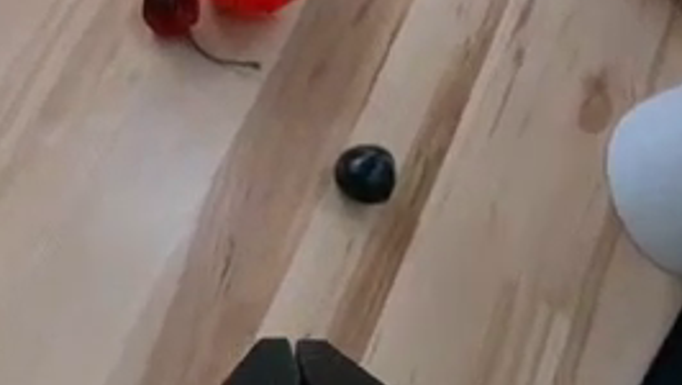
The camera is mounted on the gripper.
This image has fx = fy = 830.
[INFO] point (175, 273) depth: 31.0 cm
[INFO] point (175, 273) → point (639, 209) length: 22.8 cm
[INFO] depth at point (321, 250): 34.2 cm
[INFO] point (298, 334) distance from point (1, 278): 11.6 cm
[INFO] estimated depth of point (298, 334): 32.6 cm
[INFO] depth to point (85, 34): 31.9 cm
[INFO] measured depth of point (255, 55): 35.2 cm
